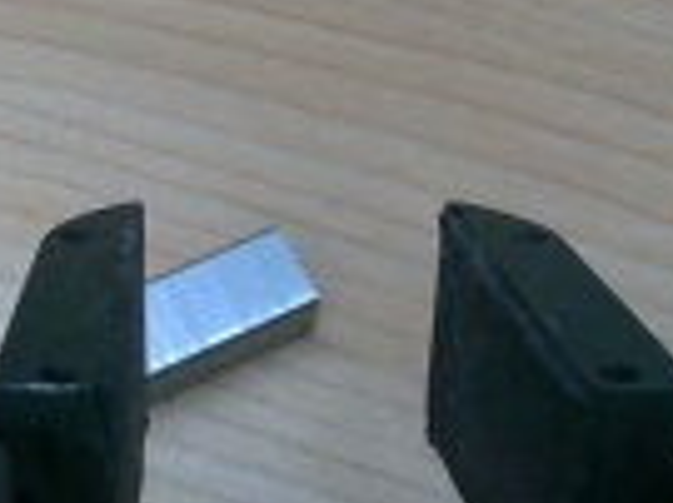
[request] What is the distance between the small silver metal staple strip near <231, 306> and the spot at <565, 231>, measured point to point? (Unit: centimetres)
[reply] Roughly 5.3 cm.
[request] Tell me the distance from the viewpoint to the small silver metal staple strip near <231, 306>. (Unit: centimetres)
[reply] Approximately 14.0 cm.
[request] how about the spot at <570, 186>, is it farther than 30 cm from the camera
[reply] No
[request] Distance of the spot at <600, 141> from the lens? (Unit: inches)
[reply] Its depth is about 6.7 in.
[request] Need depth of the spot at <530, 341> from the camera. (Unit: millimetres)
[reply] Somewhere near 82 mm.
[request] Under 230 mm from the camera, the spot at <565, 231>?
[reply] Yes
